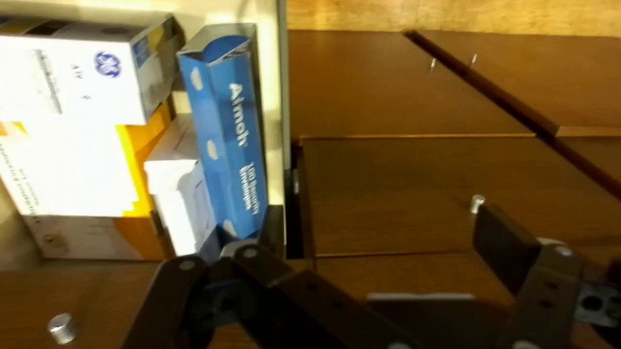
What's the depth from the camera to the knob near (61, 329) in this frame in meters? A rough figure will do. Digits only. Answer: 0.23
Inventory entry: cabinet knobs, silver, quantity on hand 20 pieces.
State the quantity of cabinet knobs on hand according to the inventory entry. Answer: 20 pieces
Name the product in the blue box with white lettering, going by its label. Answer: Security envelopes
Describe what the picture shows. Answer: A black gripper reaches in front of brown wooden cabinet fronts with small metal knobs, beside an open compartment holding several boxes, including a blue box of security envelopes.
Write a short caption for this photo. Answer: A robot gripper in front of brown cabinets and a compartment of boxes.
